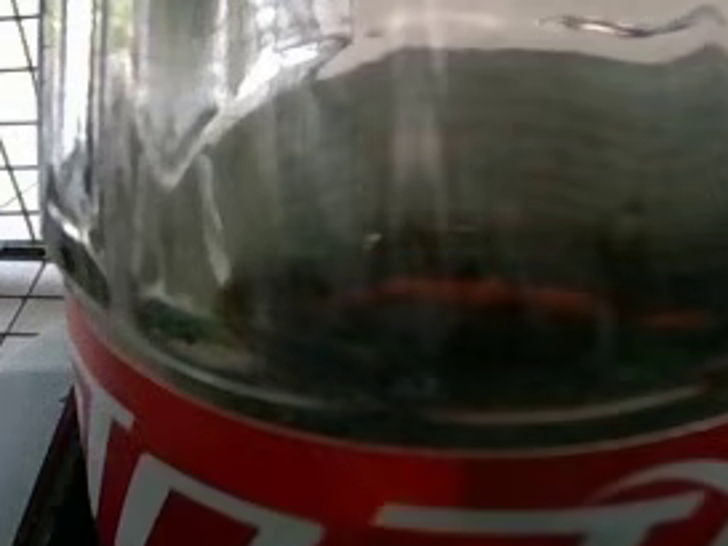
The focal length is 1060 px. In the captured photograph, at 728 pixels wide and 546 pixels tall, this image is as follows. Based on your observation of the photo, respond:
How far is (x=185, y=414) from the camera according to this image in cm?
5.7

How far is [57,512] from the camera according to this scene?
0.06 metres

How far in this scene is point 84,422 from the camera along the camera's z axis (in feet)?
0.21

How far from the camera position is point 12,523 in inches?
2.49

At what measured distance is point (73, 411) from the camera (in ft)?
0.23

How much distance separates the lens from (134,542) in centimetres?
6.1
